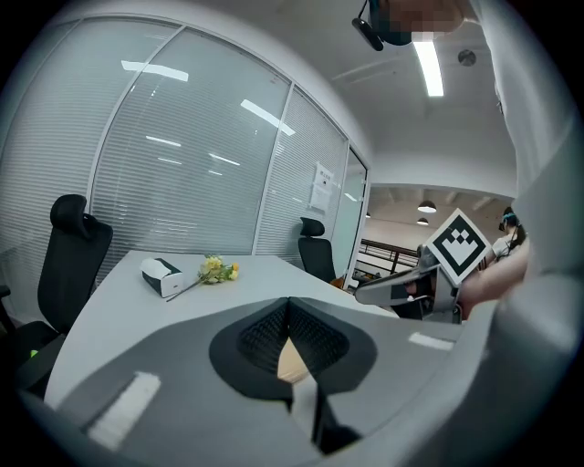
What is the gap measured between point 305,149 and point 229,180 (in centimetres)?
79.8

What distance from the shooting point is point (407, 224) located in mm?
4257

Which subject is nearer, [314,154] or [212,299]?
[212,299]

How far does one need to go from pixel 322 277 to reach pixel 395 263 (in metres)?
1.920

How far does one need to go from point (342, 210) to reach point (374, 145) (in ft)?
6.515

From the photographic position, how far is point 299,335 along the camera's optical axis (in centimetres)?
8.8

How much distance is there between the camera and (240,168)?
0.854 metres

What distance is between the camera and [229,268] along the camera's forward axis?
1.843 feet

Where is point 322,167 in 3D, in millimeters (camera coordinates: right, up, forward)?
(363, 707, 1398)

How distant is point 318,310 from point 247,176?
97.7 centimetres

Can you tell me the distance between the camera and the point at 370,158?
7.642 ft

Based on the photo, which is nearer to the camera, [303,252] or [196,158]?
[196,158]

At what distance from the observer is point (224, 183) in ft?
2.658

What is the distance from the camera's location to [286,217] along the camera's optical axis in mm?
1205

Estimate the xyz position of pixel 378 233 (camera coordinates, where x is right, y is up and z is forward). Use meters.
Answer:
(3.598, -0.077, 5.012)

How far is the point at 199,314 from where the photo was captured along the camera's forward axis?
12.61 inches

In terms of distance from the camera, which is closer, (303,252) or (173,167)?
(173,167)
